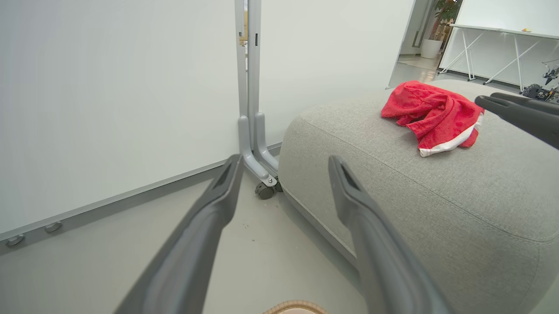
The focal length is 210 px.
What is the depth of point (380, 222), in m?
0.070
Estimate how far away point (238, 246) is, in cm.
58.7
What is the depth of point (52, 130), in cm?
45.2
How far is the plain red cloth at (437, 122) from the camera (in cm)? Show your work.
Physical span ≈ 18.2 cm
Edges: (390, 95), (473, 143)
Span in the image = √((473 - 390)² + (143 - 95)²) = 96 px
Distance = focal length · physical span / span in the image = 210 · 18.2 / 96 = 39.8 cm
